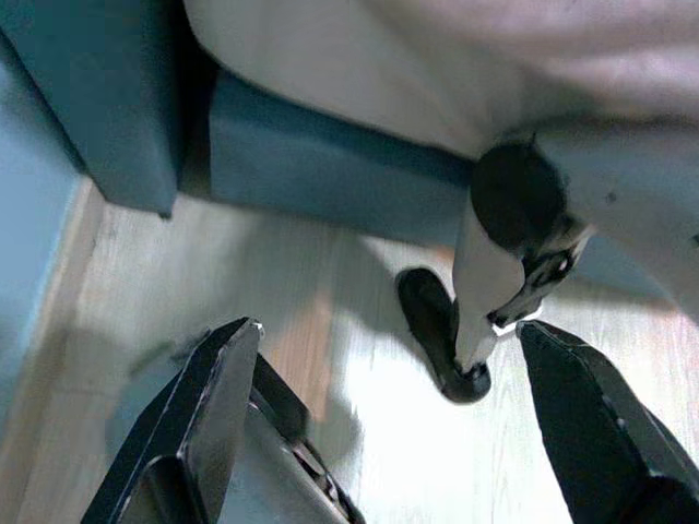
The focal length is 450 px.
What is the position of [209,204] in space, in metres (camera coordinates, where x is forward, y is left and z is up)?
(0.594, 0.188, 0.075)

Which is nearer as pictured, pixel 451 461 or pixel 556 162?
pixel 556 162

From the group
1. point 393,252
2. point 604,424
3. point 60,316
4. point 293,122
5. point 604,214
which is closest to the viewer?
point 604,424

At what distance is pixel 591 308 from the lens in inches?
27.97

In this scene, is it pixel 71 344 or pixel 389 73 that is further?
pixel 71 344

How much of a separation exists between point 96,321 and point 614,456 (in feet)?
1.898

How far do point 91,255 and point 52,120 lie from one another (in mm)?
193

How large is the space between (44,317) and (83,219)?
11.6cm

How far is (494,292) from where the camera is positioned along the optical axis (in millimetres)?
380

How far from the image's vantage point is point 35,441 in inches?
19.03

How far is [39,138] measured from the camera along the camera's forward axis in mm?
380

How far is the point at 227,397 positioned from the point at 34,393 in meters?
0.509

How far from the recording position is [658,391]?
70.3 centimetres

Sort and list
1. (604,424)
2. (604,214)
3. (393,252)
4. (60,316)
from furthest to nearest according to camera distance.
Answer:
(393,252)
(60,316)
(604,214)
(604,424)

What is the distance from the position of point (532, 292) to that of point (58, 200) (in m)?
0.454

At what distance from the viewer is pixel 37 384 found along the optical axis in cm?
47.5

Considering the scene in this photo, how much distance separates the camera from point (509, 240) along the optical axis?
0.311m

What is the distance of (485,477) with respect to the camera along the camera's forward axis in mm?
600

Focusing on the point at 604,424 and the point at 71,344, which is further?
the point at 71,344

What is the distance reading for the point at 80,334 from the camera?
524 mm

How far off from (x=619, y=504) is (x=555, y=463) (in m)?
0.019

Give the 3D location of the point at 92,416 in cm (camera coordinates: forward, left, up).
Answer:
(50.5, 29.4, -17.8)

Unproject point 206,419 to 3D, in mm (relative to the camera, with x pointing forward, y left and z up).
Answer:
(75, 24, -27)
